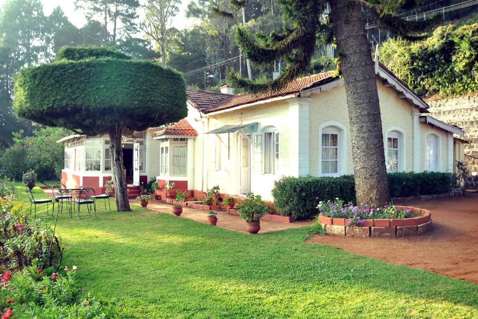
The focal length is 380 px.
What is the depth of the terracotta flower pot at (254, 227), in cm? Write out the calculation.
Edge pixels: (246, 227), (260, 227)
Physical size ≈ 31.6 cm
Apparent size = 260 - 246 = 14 px
Depth = focal length × physical size / apparent size = 380 × 31.6 / 14 = 857.7 cm
